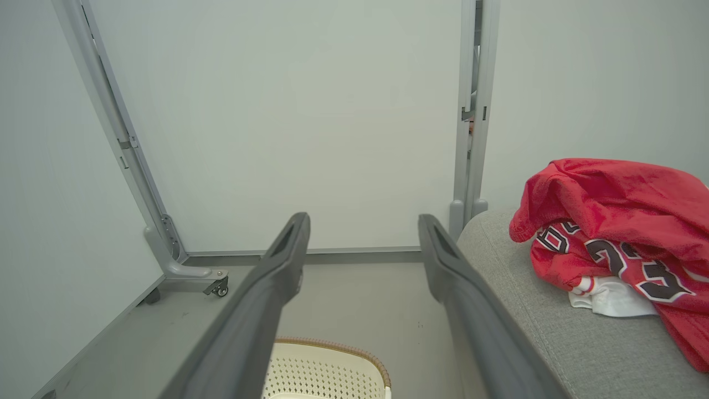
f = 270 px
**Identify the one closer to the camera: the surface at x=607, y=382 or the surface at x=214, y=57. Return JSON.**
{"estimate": "surface at x=607, y=382"}

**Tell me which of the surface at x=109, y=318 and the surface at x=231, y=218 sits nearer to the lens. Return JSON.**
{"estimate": "surface at x=109, y=318"}

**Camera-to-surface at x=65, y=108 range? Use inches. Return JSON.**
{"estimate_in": 23.6}

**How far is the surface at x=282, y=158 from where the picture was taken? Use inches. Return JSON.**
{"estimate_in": 31.6}

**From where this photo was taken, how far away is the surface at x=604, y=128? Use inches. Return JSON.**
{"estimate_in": 26.3}

